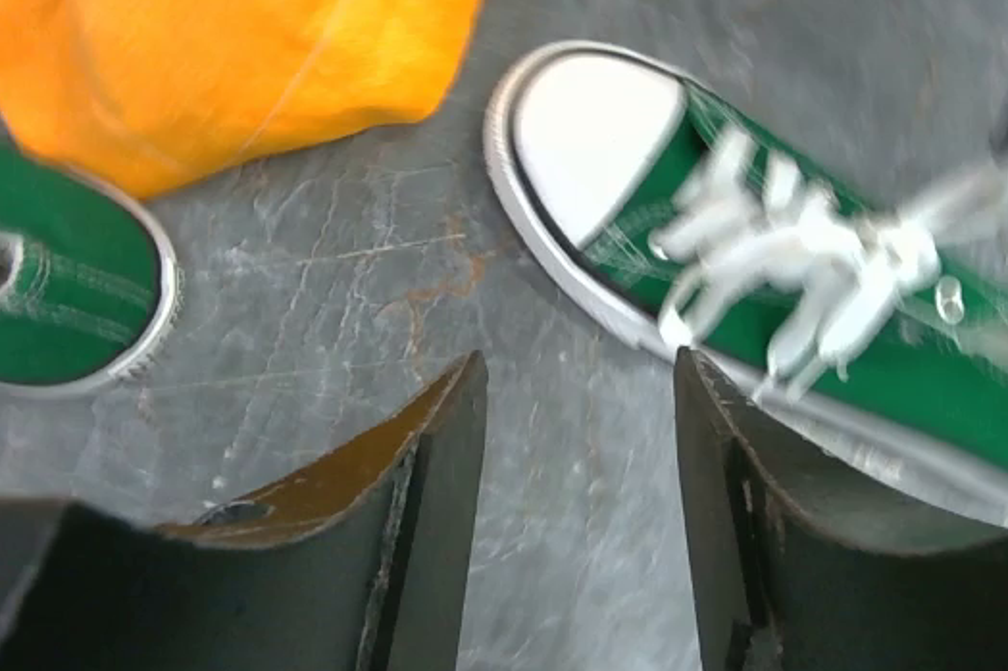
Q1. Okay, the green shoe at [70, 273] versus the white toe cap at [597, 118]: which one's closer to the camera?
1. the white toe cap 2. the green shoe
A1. 2. the green shoe

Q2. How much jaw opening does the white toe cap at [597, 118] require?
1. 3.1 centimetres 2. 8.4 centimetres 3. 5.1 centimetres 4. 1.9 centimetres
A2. 3. 5.1 centimetres

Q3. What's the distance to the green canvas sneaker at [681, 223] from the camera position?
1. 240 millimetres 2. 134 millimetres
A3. 1. 240 millimetres

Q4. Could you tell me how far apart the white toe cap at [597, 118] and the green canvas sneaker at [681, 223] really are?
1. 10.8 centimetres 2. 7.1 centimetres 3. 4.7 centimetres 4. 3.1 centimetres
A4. 3. 4.7 centimetres

